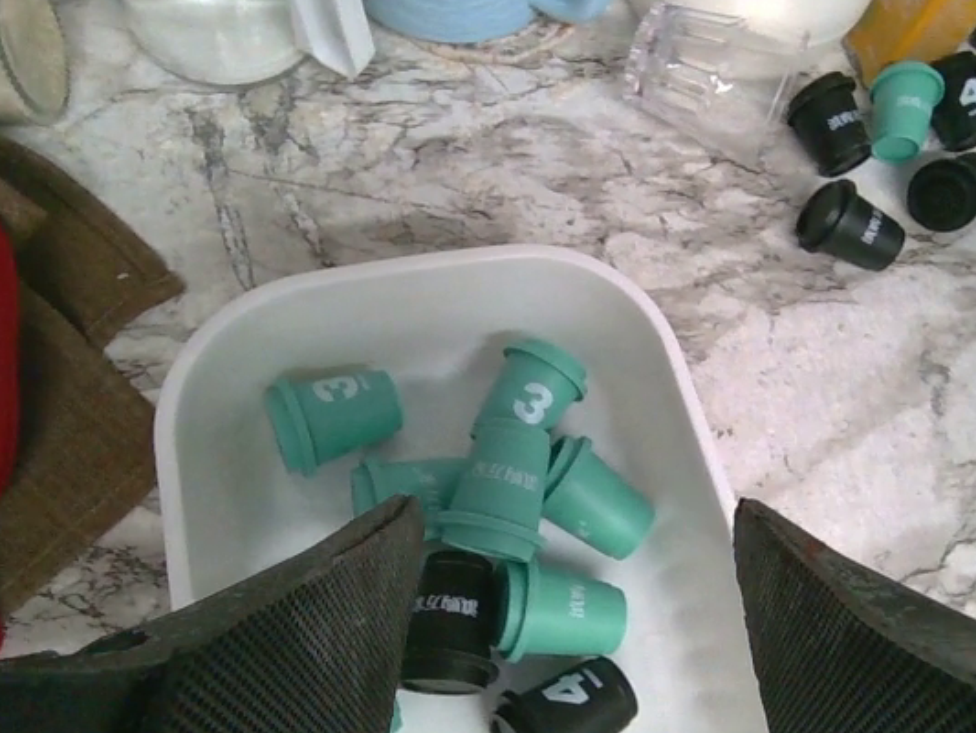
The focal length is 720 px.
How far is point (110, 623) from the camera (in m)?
0.240
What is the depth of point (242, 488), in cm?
24.7
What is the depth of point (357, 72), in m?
0.316
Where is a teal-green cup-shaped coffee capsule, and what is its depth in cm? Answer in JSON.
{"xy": [325, 418], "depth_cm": 24.5}
